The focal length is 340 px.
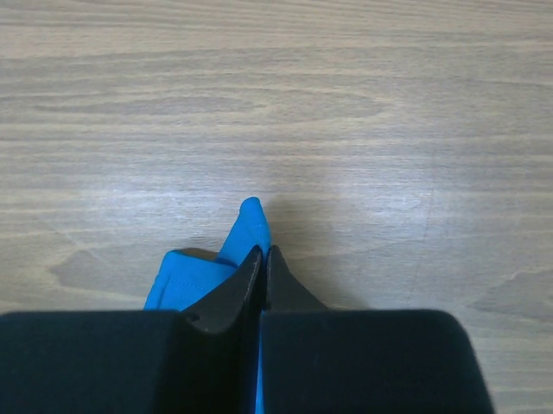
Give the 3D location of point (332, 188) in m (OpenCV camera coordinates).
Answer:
(0.029, -0.011, 0.184)

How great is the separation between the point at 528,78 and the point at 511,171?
0.049 m

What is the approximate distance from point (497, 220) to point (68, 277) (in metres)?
0.244

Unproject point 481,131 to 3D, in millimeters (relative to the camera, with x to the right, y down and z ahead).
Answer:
(106, -41, 176)

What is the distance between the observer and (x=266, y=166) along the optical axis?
0.613 feet

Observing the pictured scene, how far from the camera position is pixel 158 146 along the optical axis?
19.1 centimetres

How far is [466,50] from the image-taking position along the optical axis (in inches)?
6.90

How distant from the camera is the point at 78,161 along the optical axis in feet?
0.643

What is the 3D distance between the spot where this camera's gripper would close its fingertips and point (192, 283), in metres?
0.052

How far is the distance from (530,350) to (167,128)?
0.232 m

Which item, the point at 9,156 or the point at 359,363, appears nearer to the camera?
the point at 359,363

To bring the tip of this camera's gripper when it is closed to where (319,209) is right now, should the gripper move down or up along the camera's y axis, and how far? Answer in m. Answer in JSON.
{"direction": "up", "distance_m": 0.019}

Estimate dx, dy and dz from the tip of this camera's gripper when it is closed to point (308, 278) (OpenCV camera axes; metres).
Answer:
(0.023, 0.019, 0.038)

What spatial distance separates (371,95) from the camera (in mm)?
180

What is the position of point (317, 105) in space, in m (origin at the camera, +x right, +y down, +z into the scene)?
(0.021, -0.056, 0.183)

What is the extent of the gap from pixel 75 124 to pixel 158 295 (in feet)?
0.363

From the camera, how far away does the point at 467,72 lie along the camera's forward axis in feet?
0.576

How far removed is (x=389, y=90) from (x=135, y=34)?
0.145m

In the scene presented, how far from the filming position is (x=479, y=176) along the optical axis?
177 millimetres

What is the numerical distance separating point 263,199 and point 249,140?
0.110ft

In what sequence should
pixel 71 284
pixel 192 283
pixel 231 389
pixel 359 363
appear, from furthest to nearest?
1. pixel 71 284
2. pixel 192 283
3. pixel 231 389
4. pixel 359 363

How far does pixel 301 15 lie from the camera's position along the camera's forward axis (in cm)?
18.2

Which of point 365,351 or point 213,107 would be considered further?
point 213,107

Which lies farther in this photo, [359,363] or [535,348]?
[535,348]

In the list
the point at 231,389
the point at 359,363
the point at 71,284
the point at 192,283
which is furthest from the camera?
the point at 71,284

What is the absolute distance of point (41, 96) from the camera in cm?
19.6

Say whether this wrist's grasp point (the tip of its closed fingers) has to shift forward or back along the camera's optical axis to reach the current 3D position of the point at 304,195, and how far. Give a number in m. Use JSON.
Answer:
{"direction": "forward", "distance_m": 0.037}
